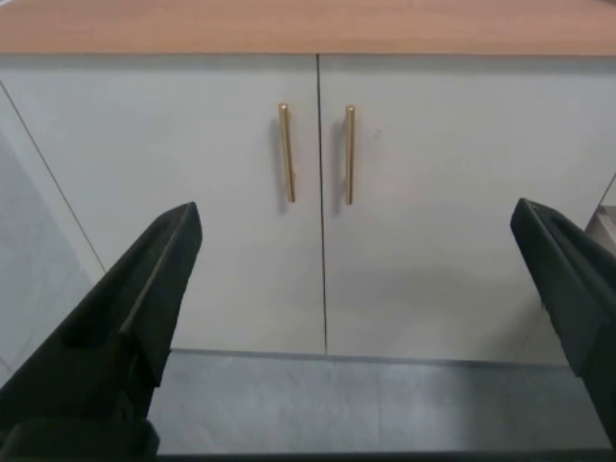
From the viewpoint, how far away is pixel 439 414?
3.174ft

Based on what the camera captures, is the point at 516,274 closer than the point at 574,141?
No

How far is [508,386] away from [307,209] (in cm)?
71.5

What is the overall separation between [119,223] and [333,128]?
406 mm

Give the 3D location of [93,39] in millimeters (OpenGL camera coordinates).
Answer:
(-251, 224, -507)

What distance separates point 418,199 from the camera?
63.4 centimetres

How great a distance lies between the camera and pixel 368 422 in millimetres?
971

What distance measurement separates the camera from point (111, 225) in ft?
2.398

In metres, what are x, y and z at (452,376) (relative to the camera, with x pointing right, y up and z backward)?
(0.357, -0.360, -1.028)

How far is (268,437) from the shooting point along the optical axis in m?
0.963

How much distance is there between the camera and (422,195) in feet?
2.066

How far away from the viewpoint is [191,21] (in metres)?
0.547

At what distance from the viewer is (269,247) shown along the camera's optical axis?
0.737 m

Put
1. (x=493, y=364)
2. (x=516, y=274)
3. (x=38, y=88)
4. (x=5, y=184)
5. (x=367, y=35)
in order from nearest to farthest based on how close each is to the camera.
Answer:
1. (x=367, y=35)
2. (x=38, y=88)
3. (x=5, y=184)
4. (x=516, y=274)
5. (x=493, y=364)

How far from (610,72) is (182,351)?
42.31 inches

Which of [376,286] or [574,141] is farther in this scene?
[376,286]

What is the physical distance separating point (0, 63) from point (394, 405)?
38.13 inches

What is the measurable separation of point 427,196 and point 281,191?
0.220 meters

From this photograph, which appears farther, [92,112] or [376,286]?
[376,286]

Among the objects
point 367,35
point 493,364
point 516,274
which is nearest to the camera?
point 367,35

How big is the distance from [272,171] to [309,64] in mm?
172

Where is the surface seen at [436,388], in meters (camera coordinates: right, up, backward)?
(0.313, -0.382, -1.011)

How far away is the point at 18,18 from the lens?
575 mm
